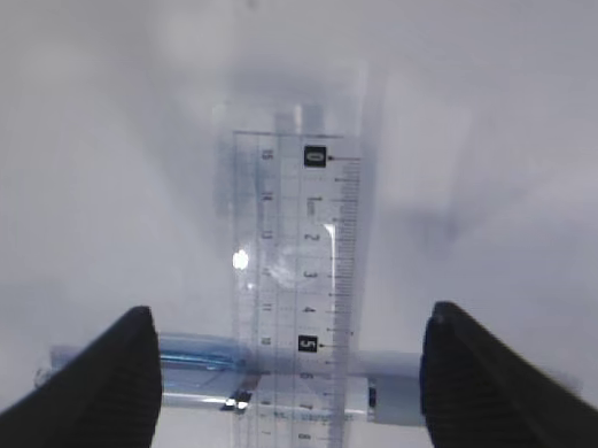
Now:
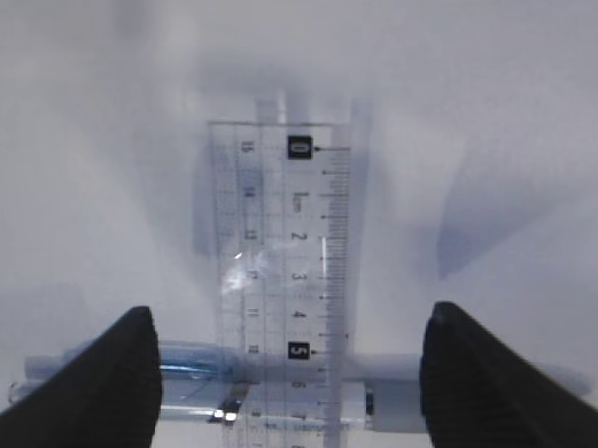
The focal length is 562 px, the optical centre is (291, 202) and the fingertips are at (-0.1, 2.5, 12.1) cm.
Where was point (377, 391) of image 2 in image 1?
[379, 385]
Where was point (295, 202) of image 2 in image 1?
[309, 206]
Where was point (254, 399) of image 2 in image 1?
[264, 389]
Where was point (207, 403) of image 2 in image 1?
[220, 392]
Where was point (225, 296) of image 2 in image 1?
[241, 291]
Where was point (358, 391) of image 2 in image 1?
[362, 384]
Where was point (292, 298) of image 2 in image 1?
[303, 294]
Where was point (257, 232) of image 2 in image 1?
[273, 232]
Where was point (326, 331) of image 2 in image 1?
[334, 326]
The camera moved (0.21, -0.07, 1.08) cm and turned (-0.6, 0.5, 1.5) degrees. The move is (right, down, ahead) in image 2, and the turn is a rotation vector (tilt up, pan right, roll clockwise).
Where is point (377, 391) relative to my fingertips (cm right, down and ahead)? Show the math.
In image 1: (379, 385)
Lens distortion: small
With the camera's turn undone = (379, 385) rotated by (0.6, -0.5, -1.5) degrees = (378, 376)
Shift in y = 376 − 391 = -15 px
Pixels from centre = 376 − 202 = 174 px
Depth = (focal length × move down − pixels from centre × move ahead) / shift = (562 × (-0.07) − 174 × 1.08) / (-15) = (-39.34 − 187.92) / (-15) = -227.26 / (-15) = 15.2 cm
Right of the camera = (x − centre x) × depth / focal length = (377 − 291) × 15.2 / 562 = 2.3 cm
Down from the camera = (y − centre y) × depth / focal length = (391 − 202) × 15.2 / 562 = 5.1 cm
From the fingertips = (right, down, depth) − fingertips = (2.3, 5.1, 15.2) − (-0.1, 2.5, 12.1) = (2.4, 2.6, 3.1) cm
Between the fingers? no
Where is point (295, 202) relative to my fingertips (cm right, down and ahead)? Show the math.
In image 1: (309, 206)
Lens distortion: small
With the camera's turn undone = (309, 206) rotated by (0.6, -0.5, -1.5) degrees = (304, 200)
Shift in x = 304 − 295 = 9 px, too small to triangulate
Estimated depth ≈ 11.6 cm
Right of the camera = (x − centre x) × depth / focal length = (295 − 291) × 11.6 / 562 = 0.1 cm
Down from the camera = (y − centre y) × depth / focal length = (202 − 202) × 11.6 / 562 = 0.0 cm
From the fingertips = (right, down, depth) − fingertips = (0.1, 0.0, 11.6) − (-0.1, 2.5, 12.1) = (0.2, -2.5, -0.5) cm
Between the fingers? no
